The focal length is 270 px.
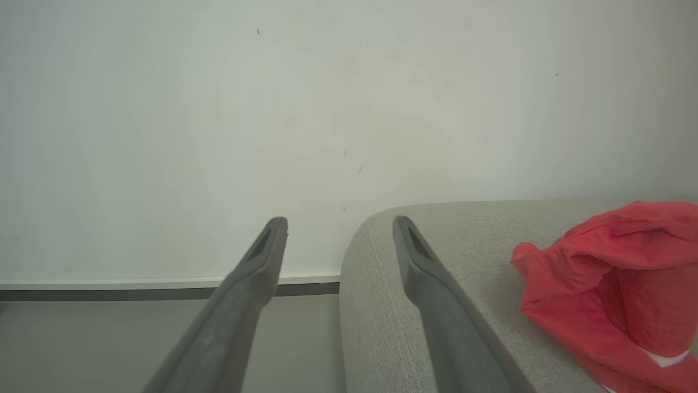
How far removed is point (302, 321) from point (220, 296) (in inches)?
24.43

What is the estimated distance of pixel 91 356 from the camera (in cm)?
53.6

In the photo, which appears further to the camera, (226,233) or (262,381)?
(226,233)

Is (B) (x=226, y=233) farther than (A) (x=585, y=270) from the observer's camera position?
Yes

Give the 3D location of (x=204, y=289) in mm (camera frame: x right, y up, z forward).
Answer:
(-372, -186, 675)

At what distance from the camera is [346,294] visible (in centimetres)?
40.2

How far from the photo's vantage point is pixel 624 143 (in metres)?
0.554

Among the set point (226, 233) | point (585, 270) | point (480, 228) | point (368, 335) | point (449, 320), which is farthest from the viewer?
point (226, 233)

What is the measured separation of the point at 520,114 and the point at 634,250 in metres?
0.443

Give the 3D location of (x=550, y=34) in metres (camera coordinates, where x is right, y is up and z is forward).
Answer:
(0.363, 0.327, 0.449)

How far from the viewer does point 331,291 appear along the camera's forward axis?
2.302ft

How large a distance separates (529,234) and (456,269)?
0.127 meters

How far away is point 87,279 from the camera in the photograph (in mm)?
633

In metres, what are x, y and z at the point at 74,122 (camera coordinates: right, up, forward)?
(-0.508, 0.175, 0.462)

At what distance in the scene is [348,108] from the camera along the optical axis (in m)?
0.491

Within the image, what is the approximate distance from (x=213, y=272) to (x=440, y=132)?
2.016 ft

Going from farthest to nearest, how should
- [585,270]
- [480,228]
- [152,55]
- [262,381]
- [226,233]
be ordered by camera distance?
[226,233] → [262,381] → [152,55] → [480,228] → [585,270]

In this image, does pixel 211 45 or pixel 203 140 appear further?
pixel 203 140

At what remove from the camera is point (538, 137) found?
541 mm

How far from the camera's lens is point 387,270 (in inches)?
12.69

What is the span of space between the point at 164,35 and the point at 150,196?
1.006ft

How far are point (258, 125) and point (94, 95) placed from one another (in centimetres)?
29.0

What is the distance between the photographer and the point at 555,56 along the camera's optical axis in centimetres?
46.7
